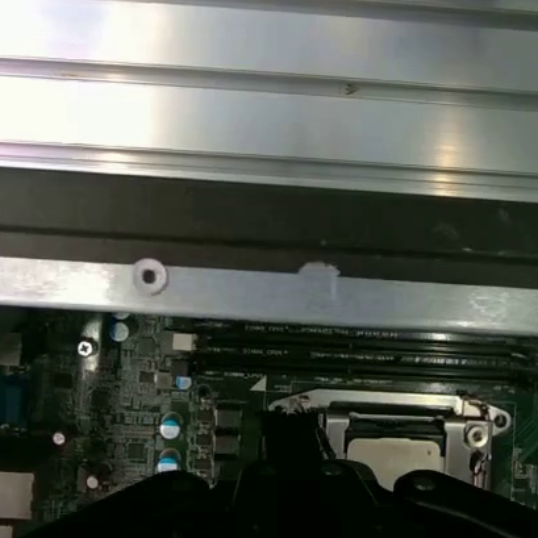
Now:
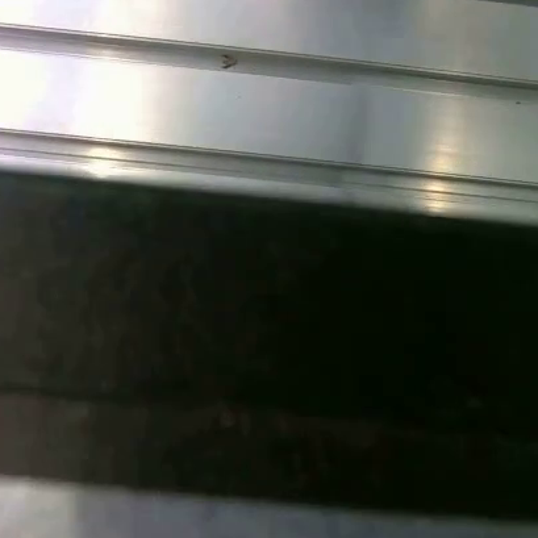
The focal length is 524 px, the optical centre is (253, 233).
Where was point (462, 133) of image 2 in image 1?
[537, 138]
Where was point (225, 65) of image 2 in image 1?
[348, 92]
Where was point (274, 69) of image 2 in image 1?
[388, 93]
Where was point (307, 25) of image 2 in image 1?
[414, 58]
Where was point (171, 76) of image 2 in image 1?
[309, 103]
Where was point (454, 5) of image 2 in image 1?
[529, 38]
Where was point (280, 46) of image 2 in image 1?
[394, 76]
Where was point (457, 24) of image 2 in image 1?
[531, 52]
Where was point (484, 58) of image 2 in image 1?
out of view
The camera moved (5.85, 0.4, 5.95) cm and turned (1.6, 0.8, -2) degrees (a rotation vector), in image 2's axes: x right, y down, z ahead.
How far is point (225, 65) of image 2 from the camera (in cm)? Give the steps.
Match in image 1: (348, 92)
Lens distortion: small
Corrected for the turn = (348, 92) rotated by (-1.6, -0.8, 2) degrees = (344, 111)
Disparity in x = 344 - 225 = 119 px
Pixels from centre = 344 - 253 = 91 px
Depth = (focal length * move right - pixels from centre * move ahead) / disparity = (524 * 5.85 - 91 * 5.95) / 119 = (3065.4 - 541.45) / 119 = 2523.95 / 119 = 21.2 cm
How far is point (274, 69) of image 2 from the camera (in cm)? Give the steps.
Match in image 1: (388, 93)
Lens distortion: small
Corrected for the turn = (388, 93) rotated by (-1.6, -0.8, 2) degrees = (384, 114)
Disparity in x = 384 - 274 = 110 px
Pixels from centre = 384 - 253 = 131 px
Depth = (focal length * move right - pixels from centre * move ahead) / disparity = (524 * 5.85 - 131 * 5.95) / 110 = (3065.4 - 779.45) / 110 = 2285.95 / 110 = 20.8 cm
